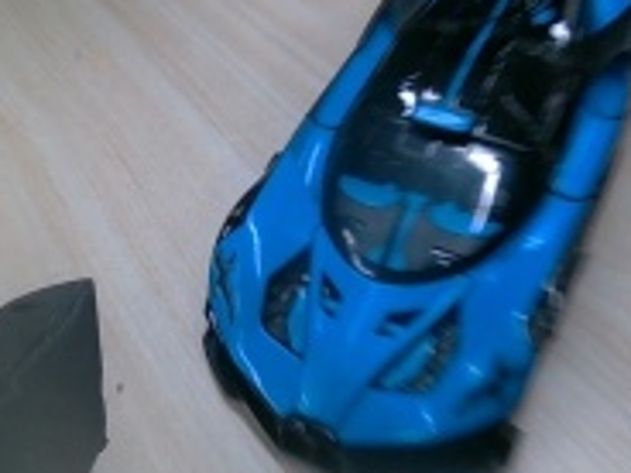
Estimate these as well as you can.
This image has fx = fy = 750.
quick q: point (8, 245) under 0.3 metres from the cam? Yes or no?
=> Yes.
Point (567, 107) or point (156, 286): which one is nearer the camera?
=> Point (567, 107).
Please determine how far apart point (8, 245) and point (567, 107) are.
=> 0.138 metres.
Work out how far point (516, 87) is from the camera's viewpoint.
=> 0.157 metres.
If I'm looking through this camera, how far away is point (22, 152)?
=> 0.208 metres.
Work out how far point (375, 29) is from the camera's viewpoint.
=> 0.175 metres.
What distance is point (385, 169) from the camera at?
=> 0.153 metres.
